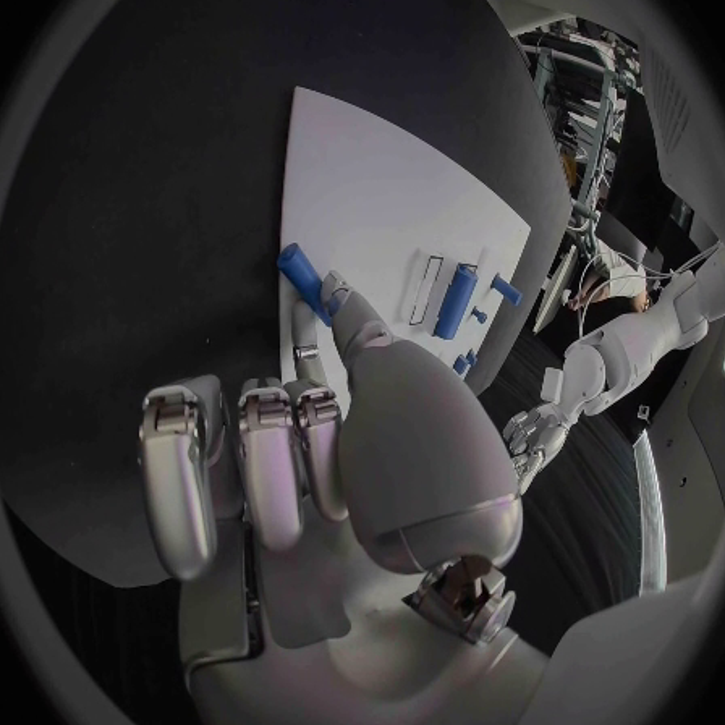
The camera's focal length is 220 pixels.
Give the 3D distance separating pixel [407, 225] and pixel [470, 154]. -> Approximately 3.5 inches
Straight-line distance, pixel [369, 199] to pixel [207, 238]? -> Approximately 3.7 inches
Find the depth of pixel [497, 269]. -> Approximately 10.5 inches
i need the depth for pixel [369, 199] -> Approximately 4.8 inches
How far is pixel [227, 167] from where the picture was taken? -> Approximately 2.9 inches
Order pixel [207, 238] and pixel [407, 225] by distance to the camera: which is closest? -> Pixel [207, 238]
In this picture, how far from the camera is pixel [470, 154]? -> Approximately 5.7 inches
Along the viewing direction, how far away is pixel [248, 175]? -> Approximately 3.2 inches
